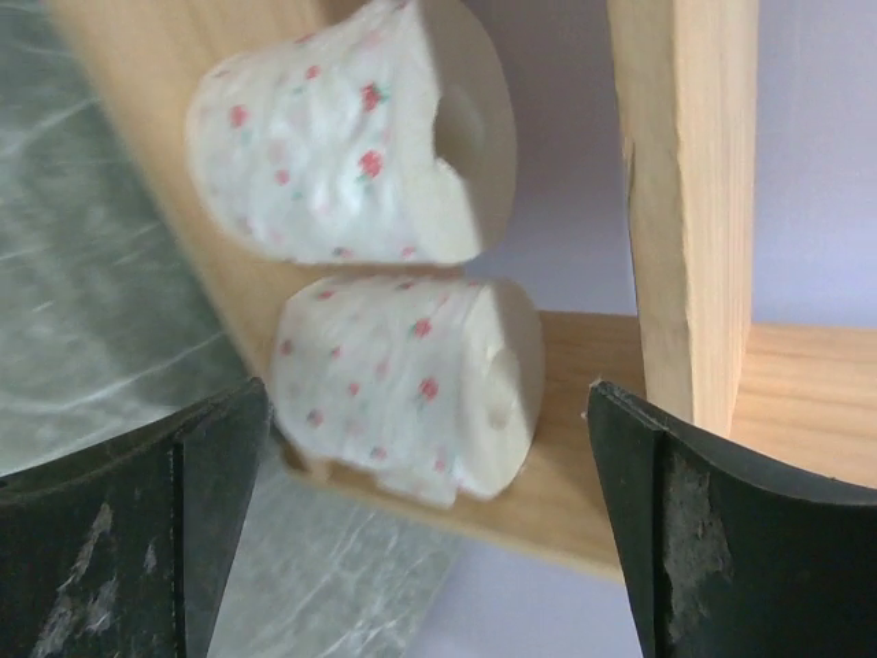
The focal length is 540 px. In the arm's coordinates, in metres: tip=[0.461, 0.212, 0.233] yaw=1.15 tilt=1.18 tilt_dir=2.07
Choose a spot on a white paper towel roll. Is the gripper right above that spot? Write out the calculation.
White paper towel roll: pixel (358, 143)
Going straight down, the gripper lands at: (85, 341)
Error right in the picture ≈ 0.025 m
Error up in the picture ≈ 0.080 m
Picture right, in the arm's axes = (cos(yaw), sin(yaw)) = (cos(1.15), sin(1.15)) = (0.408, 0.913)
Picture up, in the arm's axes = (-sin(yaw), cos(yaw)) = (-0.913, 0.408)
Move = error right × picture right + error up × picture up = 0.025 × (0.408, 0.913) + 0.080 × (-0.913, 0.408) = (-0.063, 0.055) m
New position = tip + move = (0.461, 0.212) + (-0.063, 0.055) = (0.398, 0.267) m
Length of the move = √((-0.063)² + 0.055²) = 0.084 m
Lined up (within 0.02 m)? 0.084 ≥ 0.02, so no
